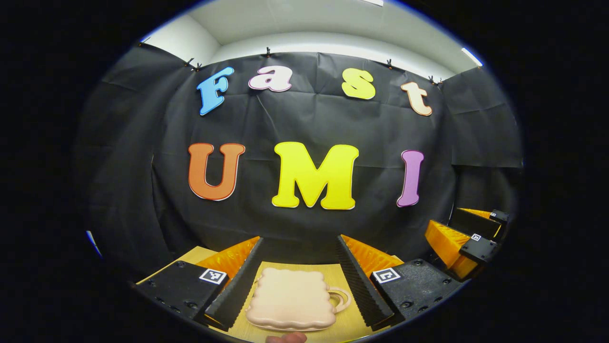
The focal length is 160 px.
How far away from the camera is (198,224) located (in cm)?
57.7

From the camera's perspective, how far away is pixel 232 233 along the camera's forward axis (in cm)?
58.4

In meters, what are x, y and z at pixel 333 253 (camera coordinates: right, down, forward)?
(0.138, 0.428, 0.609)

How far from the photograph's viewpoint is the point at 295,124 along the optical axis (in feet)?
1.985

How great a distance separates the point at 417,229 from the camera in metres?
0.603

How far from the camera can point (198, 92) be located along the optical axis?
604mm

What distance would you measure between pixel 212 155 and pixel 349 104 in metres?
0.680

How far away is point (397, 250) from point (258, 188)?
0.820 metres

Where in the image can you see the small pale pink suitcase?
(290, 300)

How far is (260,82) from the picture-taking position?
600 millimetres

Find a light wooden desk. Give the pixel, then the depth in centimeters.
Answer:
[290,267], 55.0 centimeters

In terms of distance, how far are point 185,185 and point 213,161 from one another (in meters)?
0.215

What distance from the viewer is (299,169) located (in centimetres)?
60.0

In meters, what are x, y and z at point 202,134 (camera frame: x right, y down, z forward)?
(-0.502, -0.221, 0.604)

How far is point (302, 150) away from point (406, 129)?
0.530 metres

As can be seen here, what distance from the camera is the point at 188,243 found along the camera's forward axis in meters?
0.564
